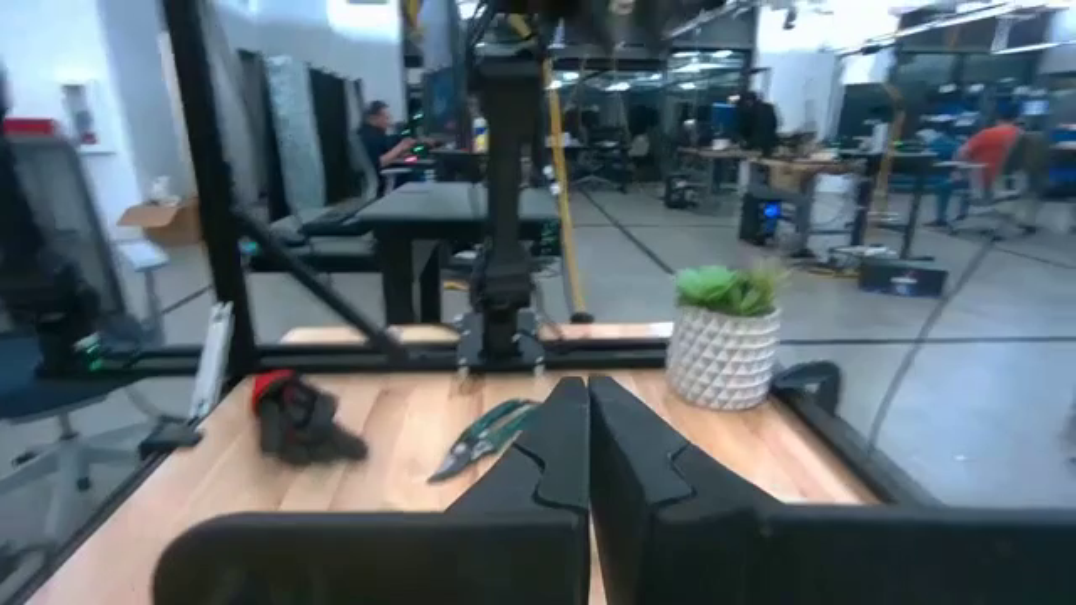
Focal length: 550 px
1. More than 30 centimeters wide: is that true of the white patterned pot?
no
2. What's the depth to the white patterned pot, in centimetres?
65.8
